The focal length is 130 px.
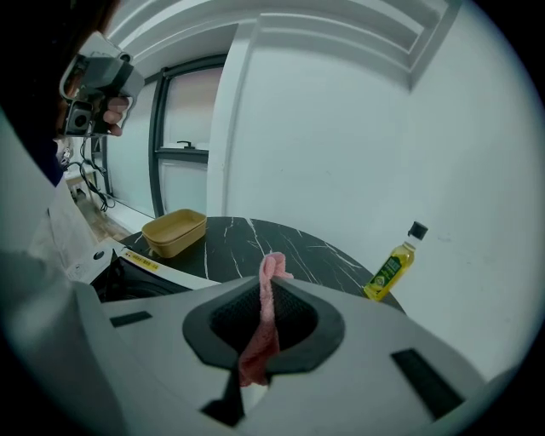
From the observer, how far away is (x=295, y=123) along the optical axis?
0.555 metres

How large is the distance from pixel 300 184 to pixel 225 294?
2.151 ft

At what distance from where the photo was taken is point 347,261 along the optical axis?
0.364 meters

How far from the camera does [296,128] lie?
22.18 inches

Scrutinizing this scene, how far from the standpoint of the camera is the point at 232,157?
657mm

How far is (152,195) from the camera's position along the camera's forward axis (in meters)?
1.098

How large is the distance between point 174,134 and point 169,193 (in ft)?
1.971

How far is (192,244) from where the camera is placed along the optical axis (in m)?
0.315

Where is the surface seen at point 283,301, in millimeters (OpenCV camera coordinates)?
(9, 63, 83)

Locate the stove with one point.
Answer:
(129, 269)

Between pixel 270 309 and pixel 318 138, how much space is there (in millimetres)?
702

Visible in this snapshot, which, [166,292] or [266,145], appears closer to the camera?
[166,292]

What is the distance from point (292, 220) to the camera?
74.3 cm

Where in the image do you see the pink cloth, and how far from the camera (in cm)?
[270,312], 9.2 cm

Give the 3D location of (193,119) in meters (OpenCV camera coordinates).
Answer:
(-0.656, -0.811, 0.843)

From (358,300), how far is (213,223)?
45.1 cm

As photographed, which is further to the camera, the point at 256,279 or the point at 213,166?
the point at 213,166

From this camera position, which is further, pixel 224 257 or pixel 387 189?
pixel 387 189

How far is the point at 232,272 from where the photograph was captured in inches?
10.56
